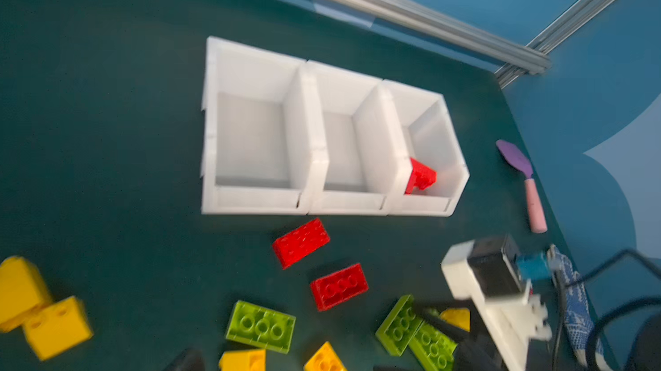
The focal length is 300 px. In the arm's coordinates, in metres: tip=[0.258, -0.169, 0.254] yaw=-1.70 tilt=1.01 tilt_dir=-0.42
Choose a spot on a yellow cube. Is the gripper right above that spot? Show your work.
Yellow cube: pixel (55, 328)
Going straight down, the gripper lands at: (214, 357)
Error right in the picture ≈ -0.126 m
Error up in the picture ≈ 0.020 m
Picture right, in the arm's axes = (cos(yaw), sin(yaw)) = (cos(-1.70), sin(-1.70)) = (-0.129, -0.992)
Picture up, in the arm's axes = (-sin(yaw), cos(yaw)) = (0.992, -0.129)
Move = error right * picture right + error up * picture up = -0.126 * (-0.129, -0.992) + 0.020 * (0.992, -0.129) = (0.036, 0.122) m
New position = tip + move = (0.258, -0.169) + (0.036, 0.122) = (0.294, -0.047) m
Distance to move = sqrt(0.036^2 + 0.122^2) = 0.127 m
Lined up (within 0.02 m)? 0.127 >= 0.02, so no
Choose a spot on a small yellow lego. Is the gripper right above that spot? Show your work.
Small yellow lego: pixel (243, 364)
Going straight down, the gripper lands at: (214, 357)
Error right in the picture ≈ 0.022 m
Error up in the picture ≈ -0.006 m
Picture right, in the arm's axes = (cos(yaw), sin(yaw)) = (cos(-1.70), sin(-1.70)) = (-0.129, -0.992)
Picture up, in the arm's axes = (-sin(yaw), cos(yaw)) = (0.992, -0.129)
Move = error right * picture right + error up * picture up = 0.022 * (-0.129, -0.992) + (-0.006) * (0.992, -0.129) = (-0.009, -0.021) m
New position = tip + move = (0.258, -0.169) + (-0.009, -0.021) = (0.249, -0.190) m
Distance to move = sqrt((-0.009)^2 + (-0.021)^2) = 0.023 m
Lined up (within 0.02 m)? 0.023 >= 0.02, so no
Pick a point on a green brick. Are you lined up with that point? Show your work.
Green brick: pixel (260, 328)
Going straight down, the gripper lands at: (214, 357)
Error right in the picture ≈ 0.039 m
Error up in the picture ≈ 0.024 m
Picture right, in the arm's axes = (cos(yaw), sin(yaw)) = (cos(-1.70), sin(-1.70)) = (-0.129, -0.992)
Picture up, in the arm's axes = (-sin(yaw), cos(yaw)) = (0.992, -0.129)
Move = error right * picture right + error up * picture up = 0.039 * (-0.129, -0.992) + 0.024 * (0.992, -0.129) = (0.019, -0.042) m
New position = tip + move = (0.258, -0.169) + (0.019, -0.042) = (0.277, -0.211) m
Distance to move = sqrt(0.019^2 + (-0.042)^2) = 0.046 m
Lined up (within 0.02 m)? 0.046 >= 0.02, so no
